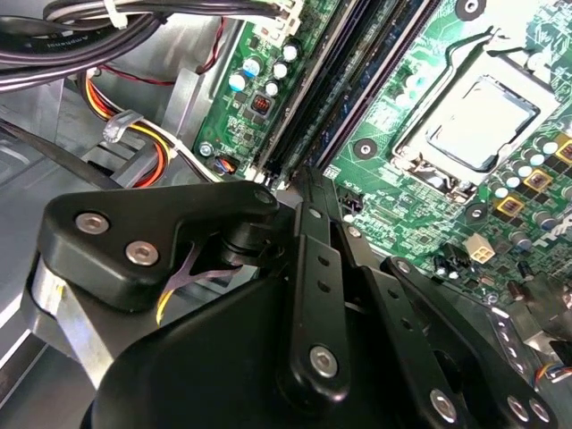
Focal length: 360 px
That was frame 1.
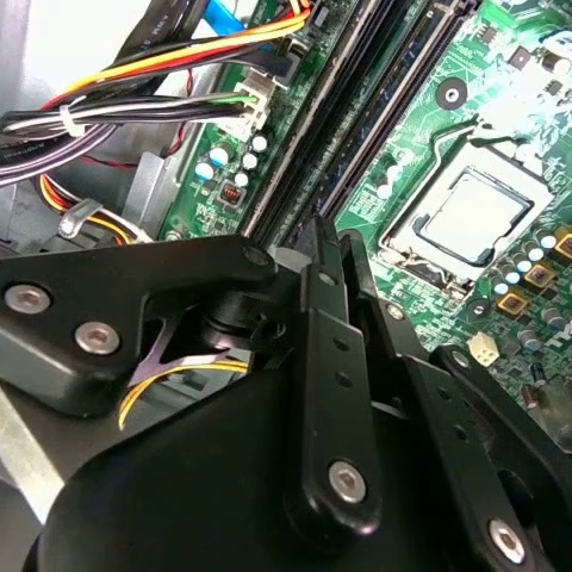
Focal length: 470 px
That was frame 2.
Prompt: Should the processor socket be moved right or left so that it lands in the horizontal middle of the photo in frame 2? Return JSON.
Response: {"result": "left"}

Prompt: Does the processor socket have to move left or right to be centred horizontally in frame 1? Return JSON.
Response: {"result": "left"}

